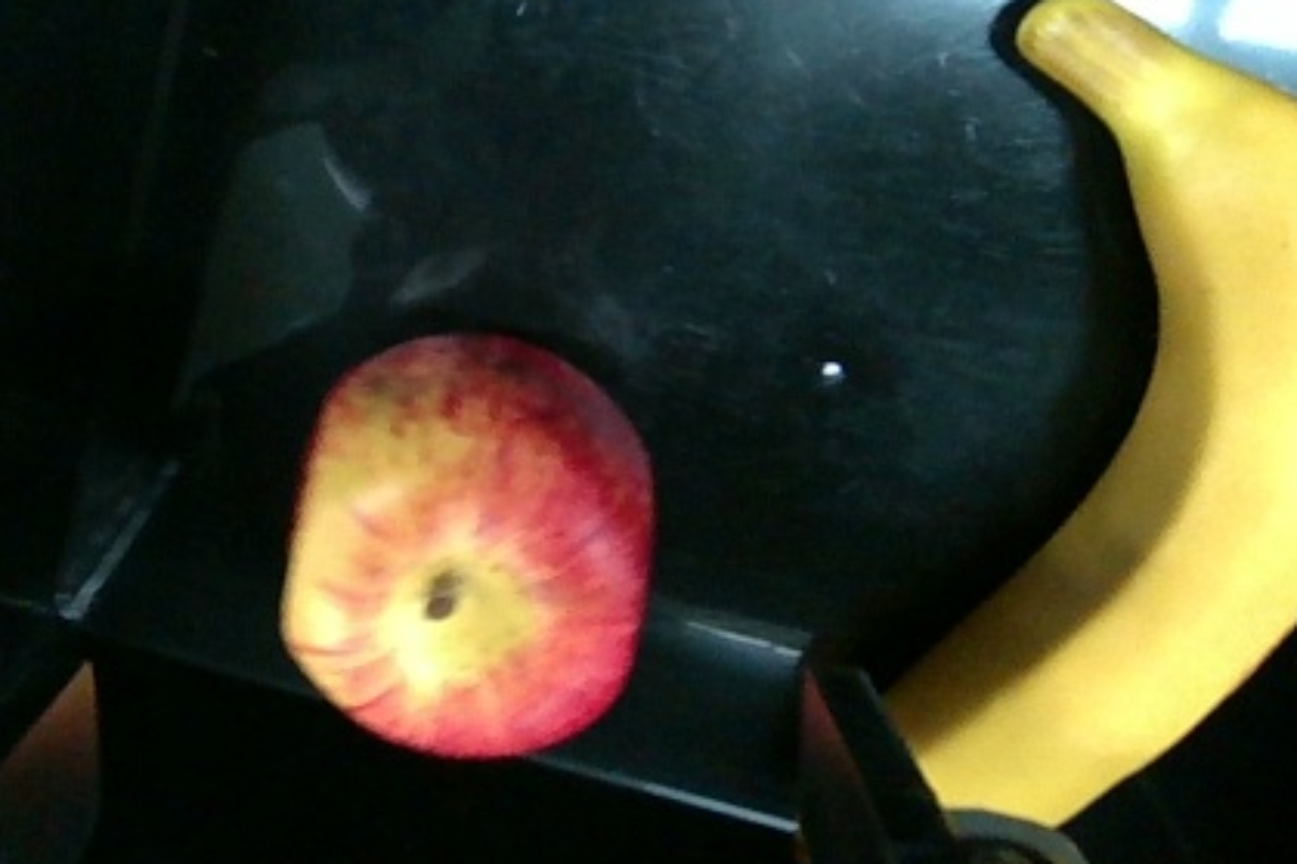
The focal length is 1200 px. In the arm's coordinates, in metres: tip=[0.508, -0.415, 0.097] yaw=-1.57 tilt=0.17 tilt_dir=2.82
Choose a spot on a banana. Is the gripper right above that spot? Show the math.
Banana: at (1230, 391)
Going straight down, the gripper lands at: (471, 608)
Gap right in the image ≈ 0.136 m
Gap up in the image ≈ 0.025 m
Image right, in the arm's axes = (cos(yaw), sin(yaw)) = (cos(-1.57), sin(-1.57)) = (0.001, -1.000)
Image up, in the arm's axes = (-sin(yaw), cos(yaw)) = (1.000, 0.001)
Move = gap right · image right + gap up · image up = 0.136 · (0.001, -1.000) + 0.025 · (1.000, 0.001) = (0.025, -0.136) m
Goal = tip + move = (0.508, -0.415) + (0.025, -0.136) = (0.533, -0.551) m
Length of the move = √(0.025² + (-0.136)²) = 0.138 m
Lined up (within 0.02 m)? 0.138 ≥ 0.02, so no
